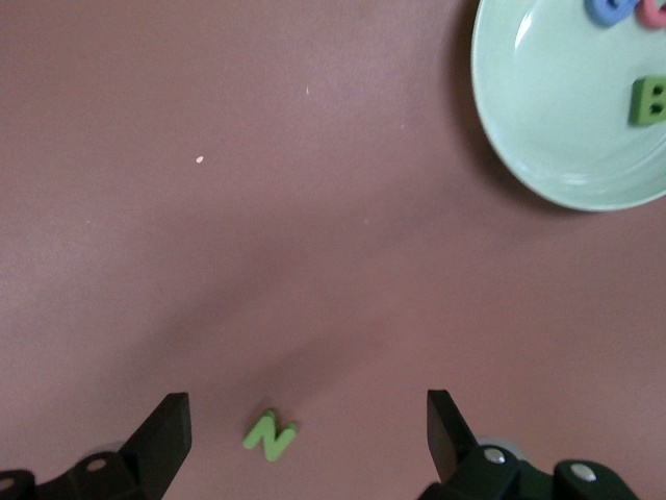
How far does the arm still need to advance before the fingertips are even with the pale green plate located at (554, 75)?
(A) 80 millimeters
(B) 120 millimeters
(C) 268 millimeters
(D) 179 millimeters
B
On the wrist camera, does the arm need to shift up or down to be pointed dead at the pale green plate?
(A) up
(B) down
A
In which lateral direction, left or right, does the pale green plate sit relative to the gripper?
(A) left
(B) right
B
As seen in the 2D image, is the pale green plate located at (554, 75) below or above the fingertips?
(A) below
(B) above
B
